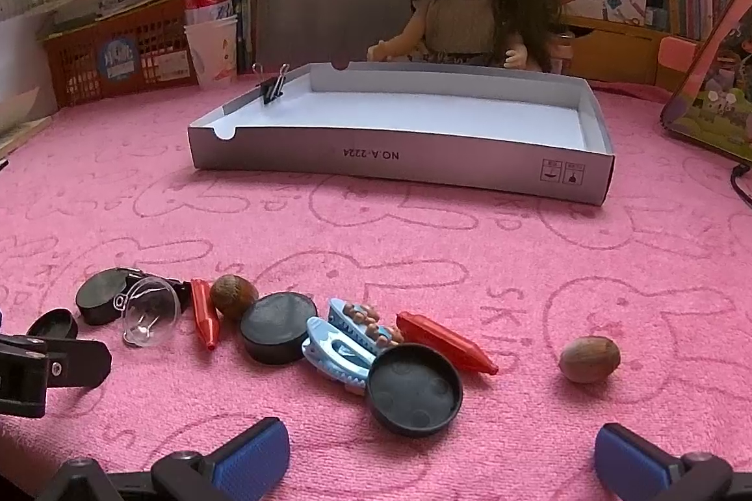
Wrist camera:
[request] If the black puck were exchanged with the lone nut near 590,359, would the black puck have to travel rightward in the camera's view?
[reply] yes
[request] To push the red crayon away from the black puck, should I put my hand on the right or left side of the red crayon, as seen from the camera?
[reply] left
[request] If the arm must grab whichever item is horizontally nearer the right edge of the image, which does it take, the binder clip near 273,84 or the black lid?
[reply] the black lid
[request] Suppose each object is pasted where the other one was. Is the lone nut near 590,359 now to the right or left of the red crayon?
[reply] left
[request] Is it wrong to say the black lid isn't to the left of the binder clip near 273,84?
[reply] no
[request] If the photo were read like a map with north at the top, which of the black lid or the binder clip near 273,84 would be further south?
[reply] the black lid
